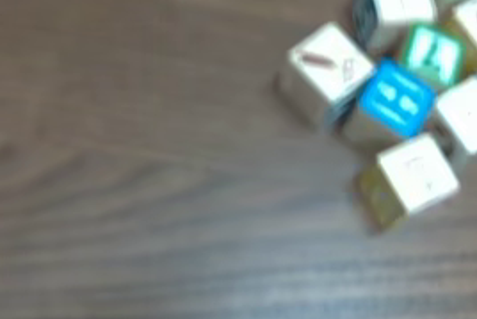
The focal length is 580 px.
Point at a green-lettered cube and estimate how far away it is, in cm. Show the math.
Position in the image: (433, 52)
Edges: (406, 38), (457, 72)
Span in the image = √((457 - 406)² + (72 - 38)²) = 61 px
Actual span ≈ 3.0 cm
Distance from the camera = focal length × actual span / span in the image = 580 × 3.0 / 61 = 28.5 cm
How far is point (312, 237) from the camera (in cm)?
27.4
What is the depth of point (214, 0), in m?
0.297
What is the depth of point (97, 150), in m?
0.261
